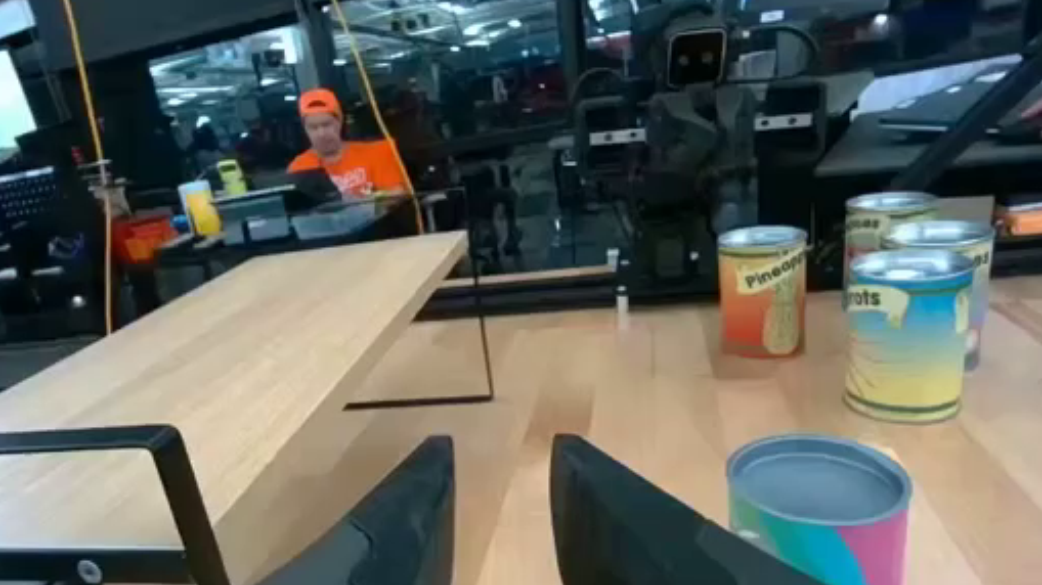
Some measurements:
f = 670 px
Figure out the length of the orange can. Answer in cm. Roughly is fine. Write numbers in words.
eleven centimetres
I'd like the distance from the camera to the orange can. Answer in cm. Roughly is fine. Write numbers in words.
fifty-two centimetres
